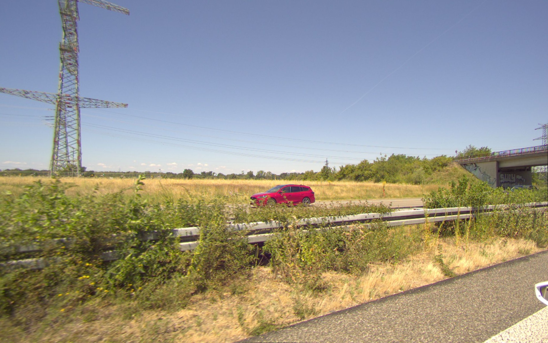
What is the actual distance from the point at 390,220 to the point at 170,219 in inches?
174

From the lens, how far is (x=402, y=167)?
75.2 metres

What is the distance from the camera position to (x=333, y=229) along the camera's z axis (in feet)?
16.3

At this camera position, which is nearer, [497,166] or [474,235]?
[474,235]

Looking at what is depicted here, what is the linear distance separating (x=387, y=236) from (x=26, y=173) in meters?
33.2

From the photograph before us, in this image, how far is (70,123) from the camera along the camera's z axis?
78720 millimetres

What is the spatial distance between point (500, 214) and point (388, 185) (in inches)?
1381

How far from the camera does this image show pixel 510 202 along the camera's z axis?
29.2 feet

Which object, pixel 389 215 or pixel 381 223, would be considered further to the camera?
pixel 389 215

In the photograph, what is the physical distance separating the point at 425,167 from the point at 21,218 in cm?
7255

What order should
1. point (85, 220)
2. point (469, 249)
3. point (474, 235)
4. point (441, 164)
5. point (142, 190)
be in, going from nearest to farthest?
point (85, 220), point (469, 249), point (474, 235), point (142, 190), point (441, 164)

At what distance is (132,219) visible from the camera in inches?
129

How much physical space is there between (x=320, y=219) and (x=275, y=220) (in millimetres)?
866

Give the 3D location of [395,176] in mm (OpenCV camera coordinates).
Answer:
(29646, 662, 69824)

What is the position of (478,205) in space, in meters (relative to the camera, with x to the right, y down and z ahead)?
(5.17, 0.79, 7.18)

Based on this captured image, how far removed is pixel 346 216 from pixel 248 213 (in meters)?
1.92

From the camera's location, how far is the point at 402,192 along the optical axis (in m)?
37.8

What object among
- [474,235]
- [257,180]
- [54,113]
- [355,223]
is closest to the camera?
[355,223]

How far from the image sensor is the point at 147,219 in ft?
11.1

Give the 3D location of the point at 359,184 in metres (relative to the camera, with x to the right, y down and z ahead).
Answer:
(11.45, 1.47, 38.39)

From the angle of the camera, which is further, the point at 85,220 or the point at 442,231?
the point at 442,231

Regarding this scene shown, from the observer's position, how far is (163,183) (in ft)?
87.1

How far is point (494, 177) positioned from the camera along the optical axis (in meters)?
53.7
